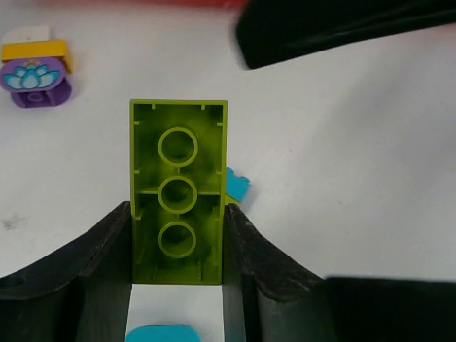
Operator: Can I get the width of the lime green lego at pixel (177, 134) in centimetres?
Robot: 3.0
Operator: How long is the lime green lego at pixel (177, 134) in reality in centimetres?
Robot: 6.1
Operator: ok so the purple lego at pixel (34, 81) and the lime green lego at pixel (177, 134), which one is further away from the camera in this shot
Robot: purple lego
